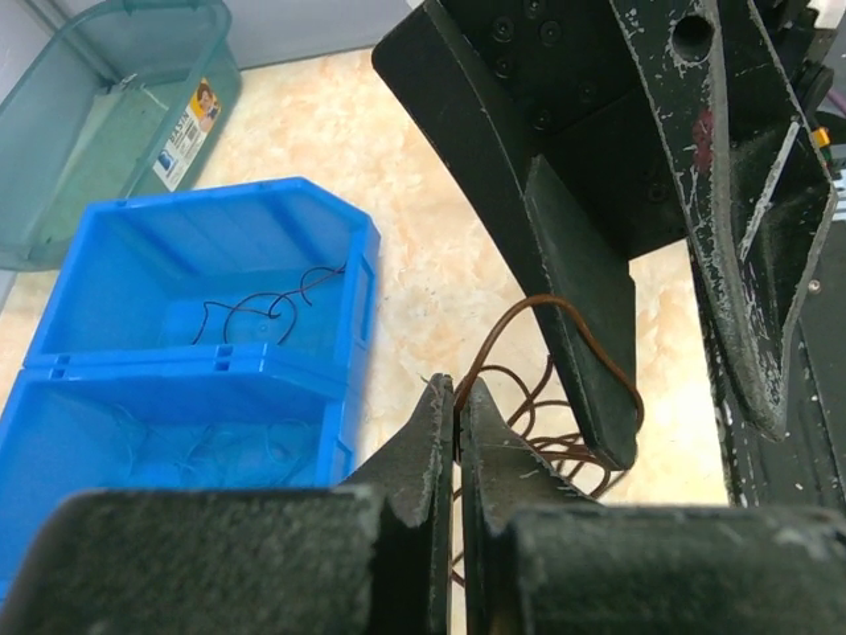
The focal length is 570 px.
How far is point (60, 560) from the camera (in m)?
0.032
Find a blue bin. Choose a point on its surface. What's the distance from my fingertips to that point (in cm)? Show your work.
Where the fingertips would meet: at (458, 392), depth ≈ 14.9 cm
Blue bin: at (179, 257), depth ≈ 53.6 cm
Ahead = object depth - fingertip depth = 53.6 - 14.9 = 38.7 cm
Right of the fingertips ≈ -26.4 cm
Down from the fingertips ≈ -7.6 cm
Straight-line distance = √(ahead² + right² + down²) = √(38.7² + (-26.4)² + (-7.6)²) = 47.5 cm
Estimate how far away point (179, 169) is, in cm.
59.7
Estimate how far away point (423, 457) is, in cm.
9.1
